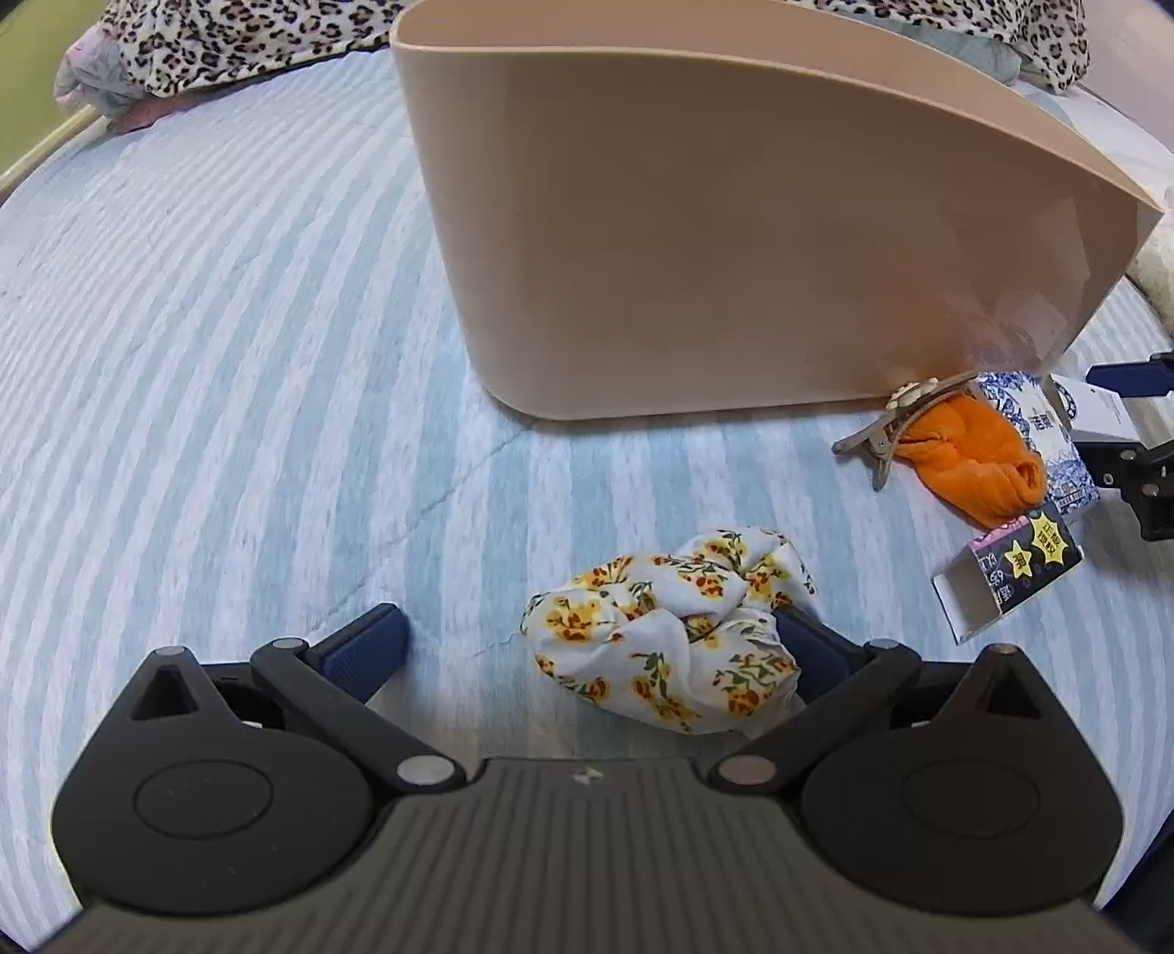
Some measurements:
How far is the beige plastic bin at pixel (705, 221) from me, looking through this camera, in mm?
104 millimetres

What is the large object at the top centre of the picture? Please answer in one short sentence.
It is a beige plastic container.

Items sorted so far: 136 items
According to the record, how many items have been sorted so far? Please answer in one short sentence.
So far, 136 items have been sorted.

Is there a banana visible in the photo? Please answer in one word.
No

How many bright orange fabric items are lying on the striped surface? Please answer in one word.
One

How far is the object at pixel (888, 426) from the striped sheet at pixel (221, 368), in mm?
251 millimetres

